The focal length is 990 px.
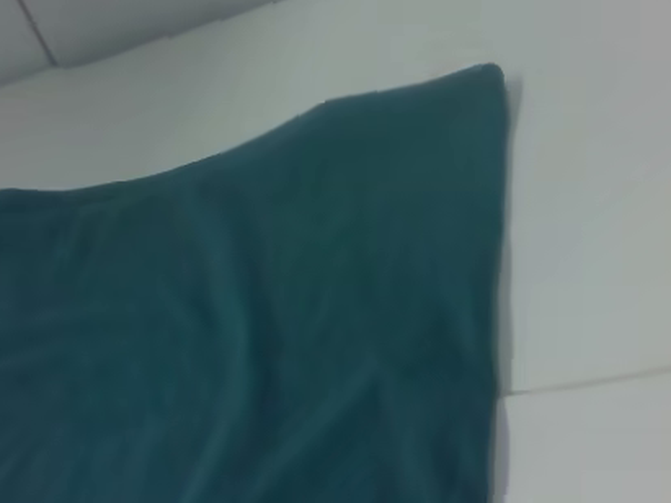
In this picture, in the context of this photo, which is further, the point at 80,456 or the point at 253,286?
the point at 253,286

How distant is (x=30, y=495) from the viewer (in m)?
0.42

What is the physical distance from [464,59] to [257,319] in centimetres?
26.2

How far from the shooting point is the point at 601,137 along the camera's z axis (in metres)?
0.50

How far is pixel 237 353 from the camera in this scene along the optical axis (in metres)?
0.45

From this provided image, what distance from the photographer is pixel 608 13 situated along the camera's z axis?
621 mm

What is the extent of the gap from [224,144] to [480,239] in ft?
0.85

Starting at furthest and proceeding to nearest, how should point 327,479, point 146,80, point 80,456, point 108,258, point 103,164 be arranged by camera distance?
1. point 146,80
2. point 103,164
3. point 108,258
4. point 80,456
5. point 327,479

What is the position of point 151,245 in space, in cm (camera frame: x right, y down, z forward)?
(-10.8, -0.3, 57.4)

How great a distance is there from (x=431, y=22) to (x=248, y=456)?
1.397 feet

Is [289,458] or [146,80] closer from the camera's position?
[289,458]

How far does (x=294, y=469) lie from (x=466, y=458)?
0.215 ft

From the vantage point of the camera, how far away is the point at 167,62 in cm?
87.1

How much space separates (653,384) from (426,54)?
368mm

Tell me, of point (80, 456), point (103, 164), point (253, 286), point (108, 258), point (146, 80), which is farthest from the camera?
point (146, 80)

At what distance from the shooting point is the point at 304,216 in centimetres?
53.6

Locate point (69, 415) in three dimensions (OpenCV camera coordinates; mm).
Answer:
(-125, 77, 458)

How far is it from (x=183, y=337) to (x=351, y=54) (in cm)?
31.9

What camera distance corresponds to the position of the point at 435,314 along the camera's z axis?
0.43 m

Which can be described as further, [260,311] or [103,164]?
[103,164]

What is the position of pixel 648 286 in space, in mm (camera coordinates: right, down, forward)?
(123, 14, 398)

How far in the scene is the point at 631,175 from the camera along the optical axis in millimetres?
465

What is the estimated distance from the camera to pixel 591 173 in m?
0.48
